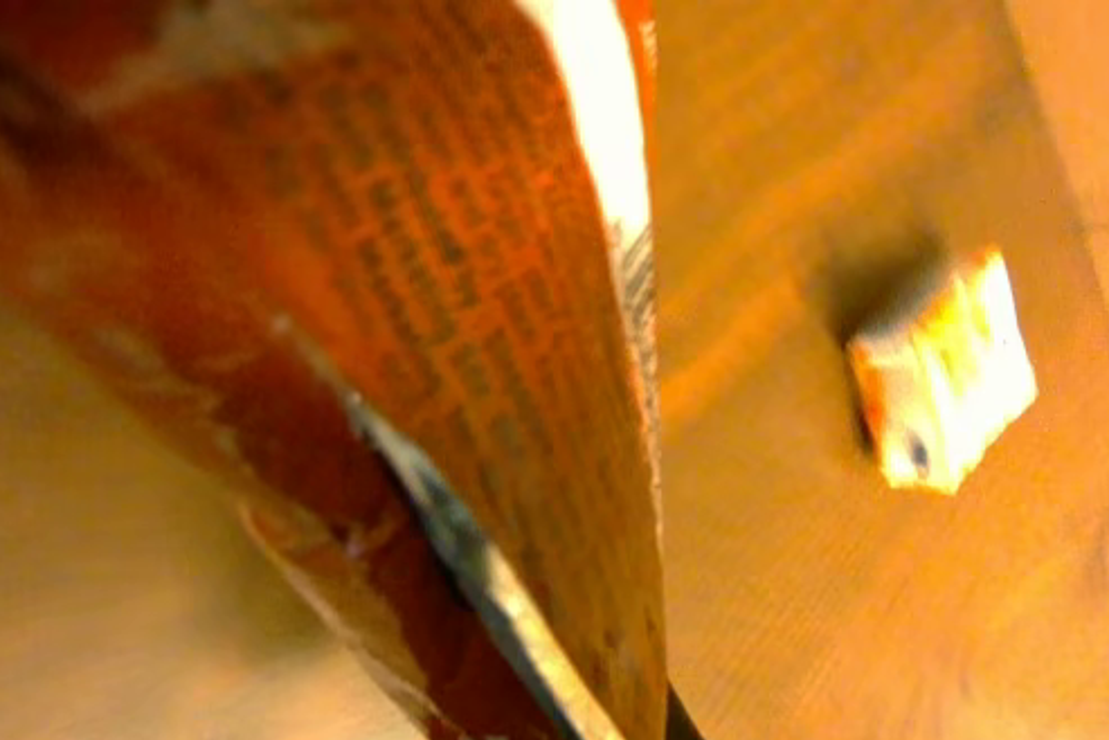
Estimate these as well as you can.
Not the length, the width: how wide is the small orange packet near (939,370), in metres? 0.064 metres.
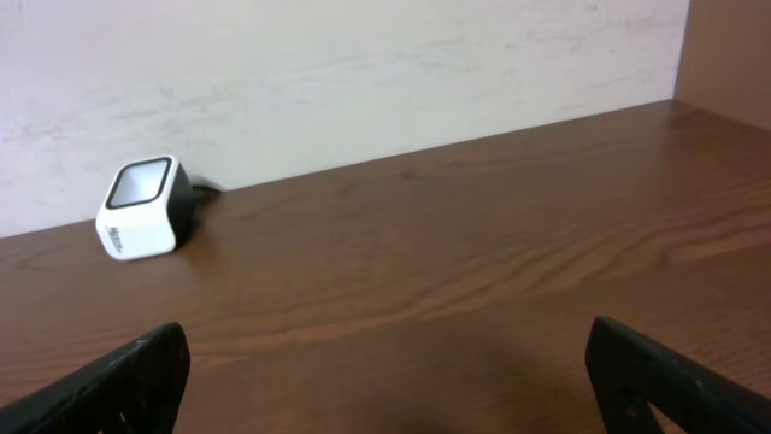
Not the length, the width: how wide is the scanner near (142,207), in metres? 0.124 metres.
